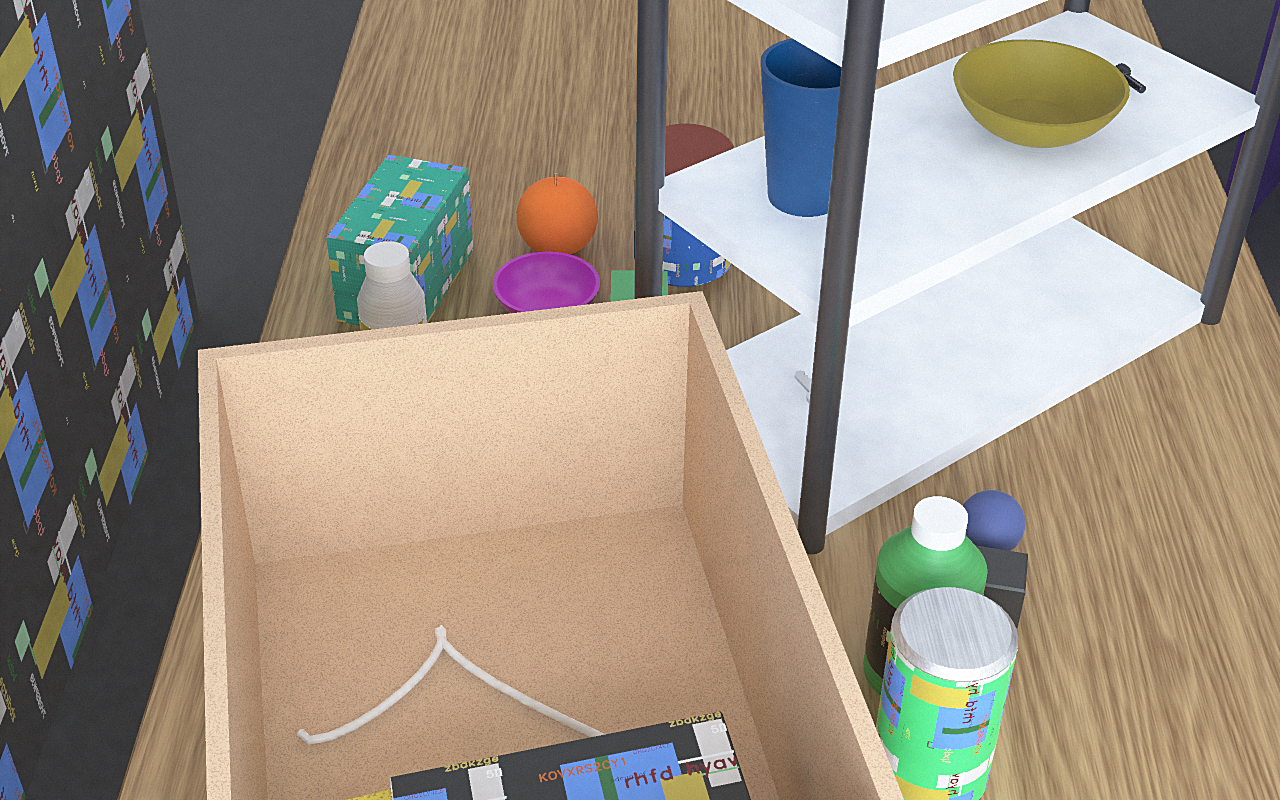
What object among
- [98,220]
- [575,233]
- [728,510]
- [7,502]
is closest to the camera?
[728,510]

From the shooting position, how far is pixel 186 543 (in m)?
1.963

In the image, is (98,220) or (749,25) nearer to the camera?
(749,25)

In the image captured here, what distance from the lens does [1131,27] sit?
1.668m

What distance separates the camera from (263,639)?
3.440 feet

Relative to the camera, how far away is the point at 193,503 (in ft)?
6.605

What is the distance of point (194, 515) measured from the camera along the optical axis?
1.998 meters

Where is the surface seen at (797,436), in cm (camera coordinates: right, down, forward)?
(10.8, 2.5, 117.8)

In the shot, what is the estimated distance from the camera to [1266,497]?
1.159m

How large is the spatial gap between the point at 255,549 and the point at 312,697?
0.122 meters

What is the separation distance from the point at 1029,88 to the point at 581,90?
0.501m

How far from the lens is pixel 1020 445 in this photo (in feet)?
3.927

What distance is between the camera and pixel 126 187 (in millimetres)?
1971

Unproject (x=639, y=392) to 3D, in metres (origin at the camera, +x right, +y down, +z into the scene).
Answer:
(0.000, -0.005, 1.073)

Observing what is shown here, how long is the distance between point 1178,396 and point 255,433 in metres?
0.652

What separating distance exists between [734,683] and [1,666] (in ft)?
2.924

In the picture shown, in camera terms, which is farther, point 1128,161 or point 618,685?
point 1128,161

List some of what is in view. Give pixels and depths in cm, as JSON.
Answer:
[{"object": "ball", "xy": [994, 520], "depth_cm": 108.5}]
